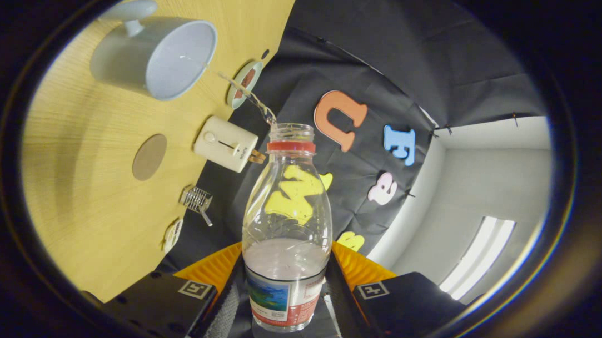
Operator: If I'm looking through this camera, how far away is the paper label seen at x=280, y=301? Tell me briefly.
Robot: Estimated at 8.8 cm.
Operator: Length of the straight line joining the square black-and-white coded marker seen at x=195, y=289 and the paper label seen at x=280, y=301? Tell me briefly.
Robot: 6.0 cm or so.
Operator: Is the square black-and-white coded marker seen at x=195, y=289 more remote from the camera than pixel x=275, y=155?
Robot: No.
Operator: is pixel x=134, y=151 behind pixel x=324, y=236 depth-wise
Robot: Yes.
